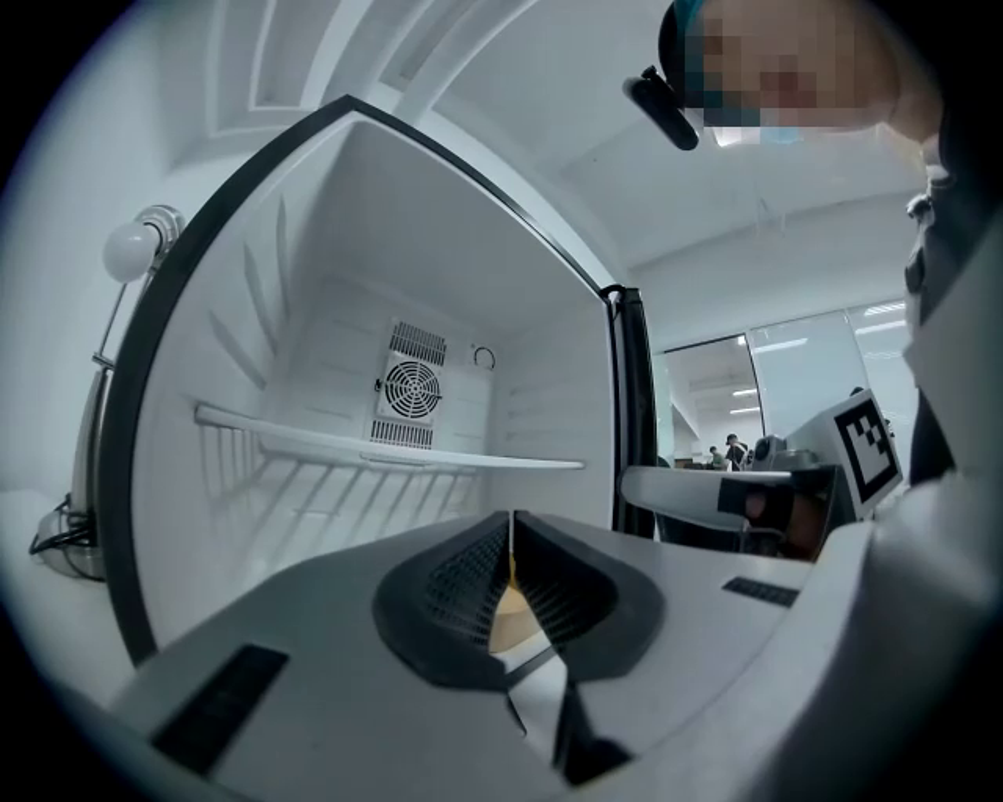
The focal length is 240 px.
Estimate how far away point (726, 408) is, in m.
2.464
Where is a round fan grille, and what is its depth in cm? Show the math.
Position in the image: (412, 386)
Opposite edges: (392, 369), (433, 410)
Size in the image = √((433 - 392)² + (410 - 369)²) = 58 px
True size ≈ 8.4 cm
Depth = focal length × true size / size in the image = 240 × 8.4 / 58 = 34.8 cm
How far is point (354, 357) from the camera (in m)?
0.278
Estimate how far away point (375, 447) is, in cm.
13.5
